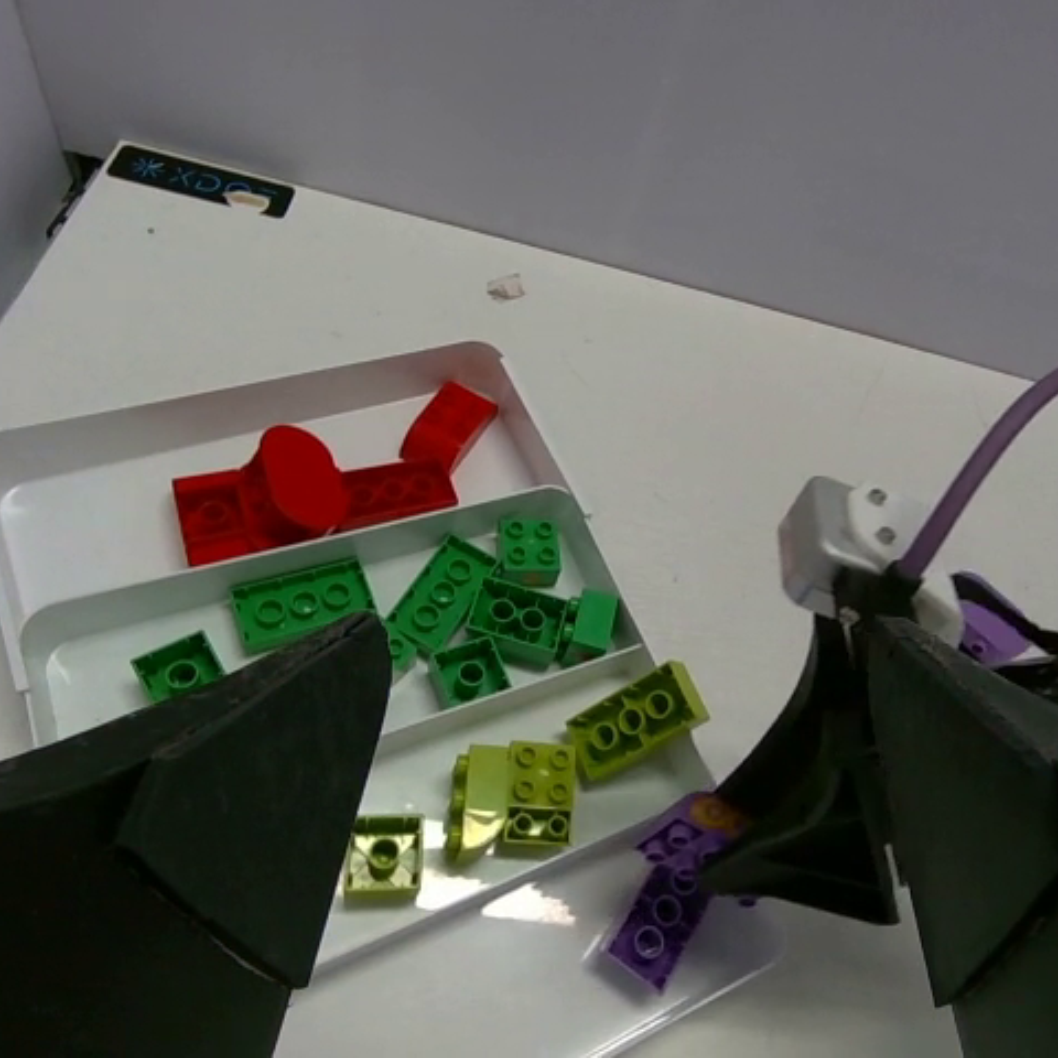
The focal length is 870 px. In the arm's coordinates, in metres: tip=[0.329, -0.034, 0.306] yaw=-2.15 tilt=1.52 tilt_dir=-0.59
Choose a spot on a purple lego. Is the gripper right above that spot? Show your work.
Purple lego: pixel (668, 904)
Spot straight below the gripper: (436, 950)
Gap right in the image: about 0.099 m
Gap up in the image: about 0.023 m
Image right, in the arm's axes = (cos(yaw), sin(yaw)) = (cos(-2.15), sin(-2.15)) = (-0.547, -0.837)
Image up, in the arm's axes = (-sin(yaw), cos(yaw)) = (0.837, -0.547)
Move = gap right * image right + gap up * image up = 0.099 * (-0.547, -0.837) + 0.023 * (0.837, -0.547) = (-0.035, -0.095) m
New position = tip + move = (0.329, -0.034) + (-0.035, -0.095) = (0.294, -0.129) m
Distance to move = sqrt((-0.035)^2 + (-0.095)^2) = 0.101 m
Lined up (within 0.02 m)? 0.101 >= 0.02, so no
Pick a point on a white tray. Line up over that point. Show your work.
White tray: pixel (95, 589)
Spot straight below the gripper: (436, 950)
Gap right in the image: about -0.185 m
Gap up in the image: about 0.146 m
Image right, in the arm's axes = (cos(yaw), sin(yaw)) = (cos(-2.15), sin(-2.15)) = (-0.547, -0.837)
Image up, in the arm's axes = (-sin(yaw), cos(yaw)) = (0.837, -0.547)
Move = gap right * image right + gap up * image up = -0.185 * (-0.547, -0.837) + 0.146 * (0.837, -0.547) = (0.223, 0.075) m
New position = tip + move = (0.329, -0.034) + (0.223, 0.075) = (0.552, 0.041) m
Distance to move = sqrt(0.223^2 + 0.075^2) = 0.235 m
Already lined up (within 0.02 m)? 0.235 >= 0.02, so no
